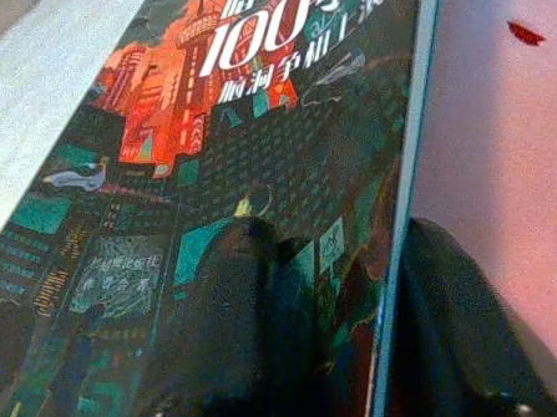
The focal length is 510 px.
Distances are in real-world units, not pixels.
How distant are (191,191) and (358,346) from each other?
80 mm

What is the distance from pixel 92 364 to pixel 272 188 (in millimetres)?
60

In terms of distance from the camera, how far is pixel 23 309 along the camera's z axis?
0.147m

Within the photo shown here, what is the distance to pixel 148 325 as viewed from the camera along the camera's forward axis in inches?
4.82

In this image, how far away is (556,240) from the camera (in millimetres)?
104

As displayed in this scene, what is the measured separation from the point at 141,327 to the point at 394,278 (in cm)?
7.1

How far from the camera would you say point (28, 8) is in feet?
3.596

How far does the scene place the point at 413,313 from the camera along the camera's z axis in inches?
2.80

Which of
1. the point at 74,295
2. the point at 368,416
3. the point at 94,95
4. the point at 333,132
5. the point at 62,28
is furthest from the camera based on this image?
the point at 62,28

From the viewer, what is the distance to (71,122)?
0.201 m

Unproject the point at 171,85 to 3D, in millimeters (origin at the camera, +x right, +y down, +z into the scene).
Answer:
(-38, -43, 177)

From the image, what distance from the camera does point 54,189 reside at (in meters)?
0.174

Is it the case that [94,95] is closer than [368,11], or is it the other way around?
[368,11]

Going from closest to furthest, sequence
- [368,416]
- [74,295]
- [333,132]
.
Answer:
[368,416], [333,132], [74,295]

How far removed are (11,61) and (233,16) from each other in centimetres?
79.9

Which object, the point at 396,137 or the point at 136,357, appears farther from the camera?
the point at 136,357

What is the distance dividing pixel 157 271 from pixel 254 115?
0.165 ft

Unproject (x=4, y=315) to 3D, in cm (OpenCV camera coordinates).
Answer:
(-7.9, 3.1, 14.8)

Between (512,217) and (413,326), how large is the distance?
0.054 meters

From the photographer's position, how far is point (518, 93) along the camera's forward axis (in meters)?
0.135

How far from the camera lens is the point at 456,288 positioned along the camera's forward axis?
69 millimetres

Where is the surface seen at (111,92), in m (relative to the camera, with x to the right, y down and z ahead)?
(-0.065, -0.045, 0.198)

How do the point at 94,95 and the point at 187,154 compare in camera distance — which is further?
the point at 94,95
